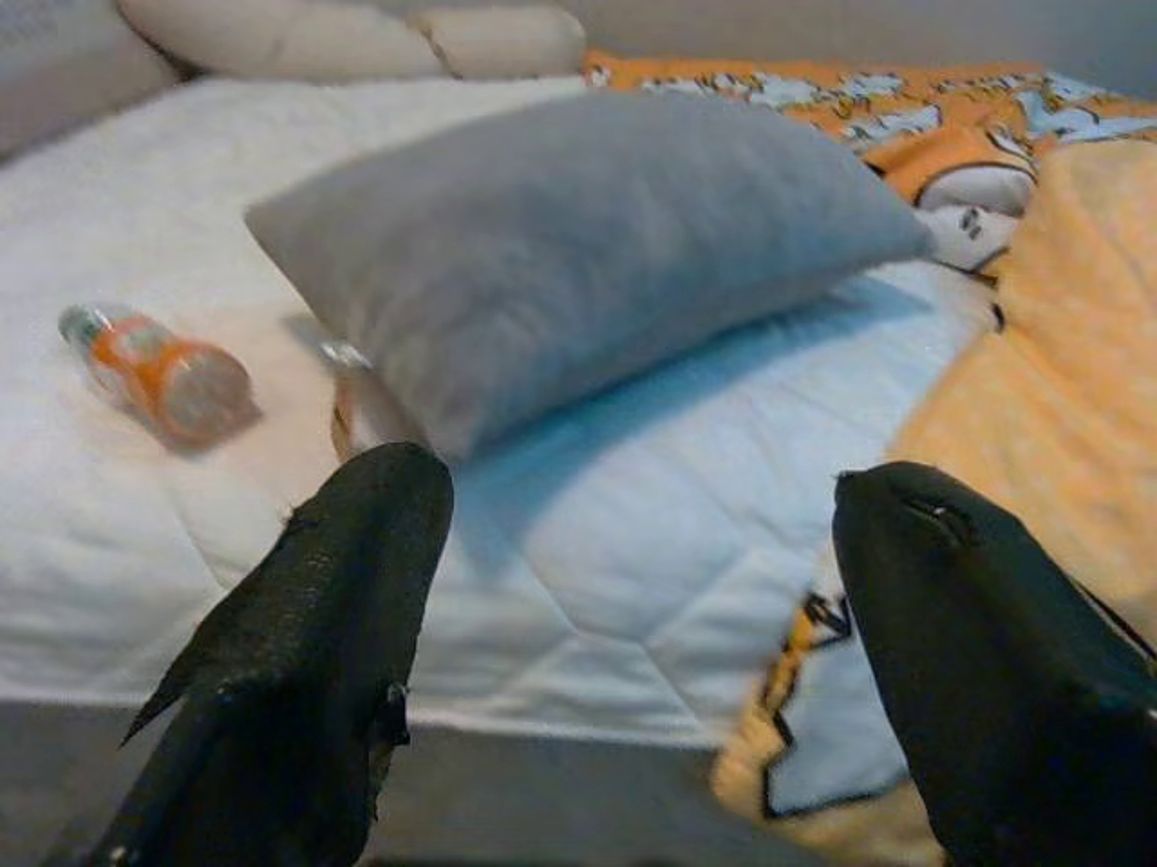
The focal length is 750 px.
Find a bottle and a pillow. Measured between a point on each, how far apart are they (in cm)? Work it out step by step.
Bottle: at (183, 383), depth ≈ 41.2 cm
Pillow: at (512, 262), depth ≈ 35.6 cm
Offset in the image plane ≈ 19.5 cm
Depth offset = 41.2 − 35.6 = 5.6 cm
Total distance = √(offset in the image plane² + depth offset²) = √(19.5² + 5.6²) = 20.3 cm
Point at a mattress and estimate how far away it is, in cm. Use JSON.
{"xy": [624, 573], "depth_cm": 39.2}
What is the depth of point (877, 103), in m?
1.108
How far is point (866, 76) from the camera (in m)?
1.282
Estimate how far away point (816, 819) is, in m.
0.371
